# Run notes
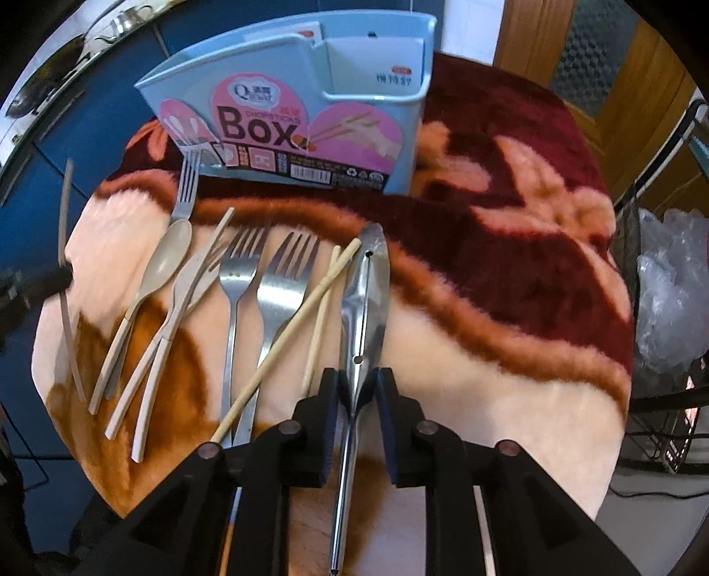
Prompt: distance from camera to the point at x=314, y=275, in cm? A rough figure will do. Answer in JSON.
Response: {"result_cm": 14}

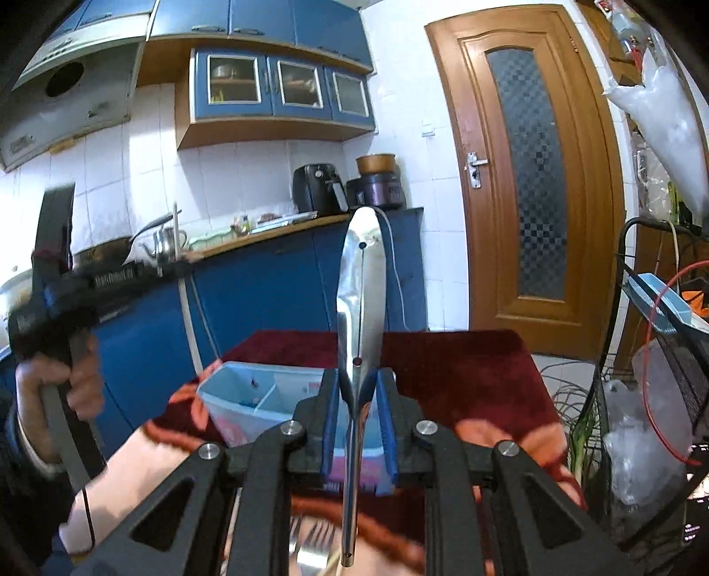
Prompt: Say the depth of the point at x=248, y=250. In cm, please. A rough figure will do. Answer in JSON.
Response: {"result_cm": 80}

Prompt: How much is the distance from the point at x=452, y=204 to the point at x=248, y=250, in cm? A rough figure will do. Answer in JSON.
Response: {"result_cm": 107}

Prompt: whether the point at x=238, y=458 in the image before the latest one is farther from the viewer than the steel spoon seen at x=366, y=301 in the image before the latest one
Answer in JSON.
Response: {"result": false}

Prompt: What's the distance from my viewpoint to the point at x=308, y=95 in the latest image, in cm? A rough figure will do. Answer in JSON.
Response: {"result_cm": 103}

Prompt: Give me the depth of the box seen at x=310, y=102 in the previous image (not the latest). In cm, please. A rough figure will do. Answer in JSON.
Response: {"result_cm": 10}

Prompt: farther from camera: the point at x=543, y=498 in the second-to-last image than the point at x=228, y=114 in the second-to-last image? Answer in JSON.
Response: {"result": false}

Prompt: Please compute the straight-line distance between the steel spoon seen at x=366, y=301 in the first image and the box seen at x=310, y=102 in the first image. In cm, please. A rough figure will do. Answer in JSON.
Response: {"result_cm": 10}

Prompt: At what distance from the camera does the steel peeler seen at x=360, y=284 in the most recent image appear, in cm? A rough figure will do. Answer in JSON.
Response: {"result_cm": 13}

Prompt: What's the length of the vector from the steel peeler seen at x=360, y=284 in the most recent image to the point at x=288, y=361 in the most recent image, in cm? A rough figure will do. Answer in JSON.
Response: {"result_cm": 36}

